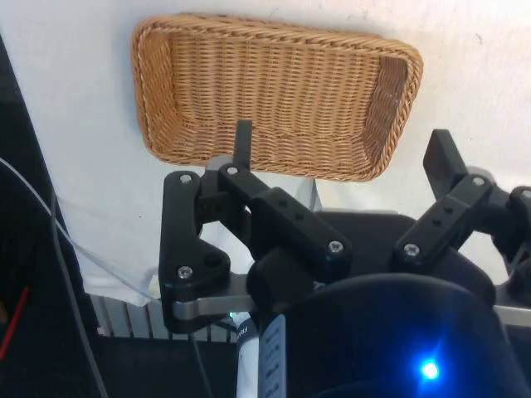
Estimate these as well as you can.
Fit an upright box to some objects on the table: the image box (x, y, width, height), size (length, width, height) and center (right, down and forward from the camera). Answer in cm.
brown wicker basket: [132, 14, 290, 167], [29.1, 18.8, 7.2], [0.9, -11.7, 57.6] cm

